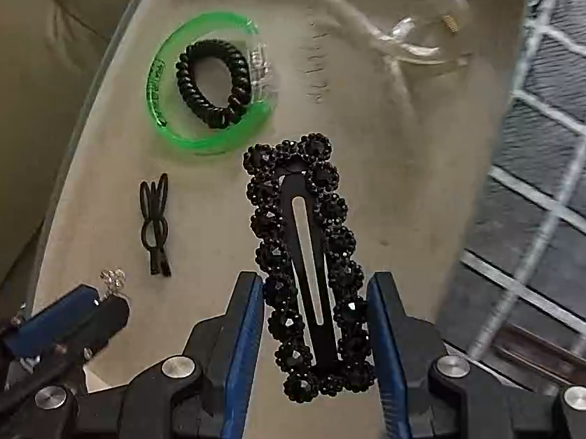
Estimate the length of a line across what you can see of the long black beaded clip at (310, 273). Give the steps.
Real size ≈ 7.9 cm
Opposite edges: (286, 140), (333, 395)
Size in the image = √((333 - 286)² + (395 - 140)²) = 259 px
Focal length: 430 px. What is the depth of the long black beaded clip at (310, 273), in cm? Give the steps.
Depth = focal length × real size / size in the image = 430 × 7.9 / 259 = 13.1 cm
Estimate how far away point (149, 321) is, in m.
0.22
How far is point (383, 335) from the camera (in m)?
0.09
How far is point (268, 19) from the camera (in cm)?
22.9
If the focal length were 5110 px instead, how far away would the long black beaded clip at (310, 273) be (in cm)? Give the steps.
Depth = focal length × real size / size in the image = 5110 × 7.9 / 259 = 155.9 cm
